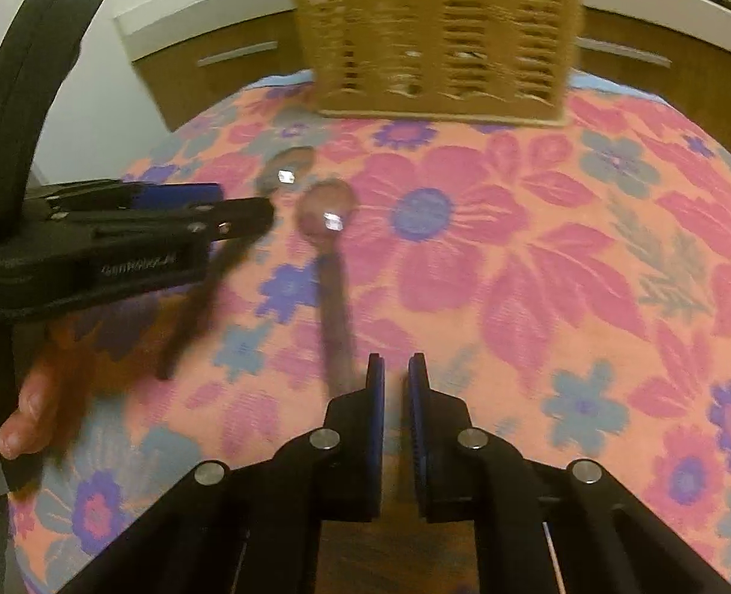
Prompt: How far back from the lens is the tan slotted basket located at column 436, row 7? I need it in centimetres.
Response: 16.2 centimetres

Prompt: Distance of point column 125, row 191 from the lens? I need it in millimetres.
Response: 162 millimetres

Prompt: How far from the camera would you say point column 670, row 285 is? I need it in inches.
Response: 5.1 inches

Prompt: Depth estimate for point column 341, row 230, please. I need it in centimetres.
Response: 18.3 centimetres

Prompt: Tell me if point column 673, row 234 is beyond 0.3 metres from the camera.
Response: no

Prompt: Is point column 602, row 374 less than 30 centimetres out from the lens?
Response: yes

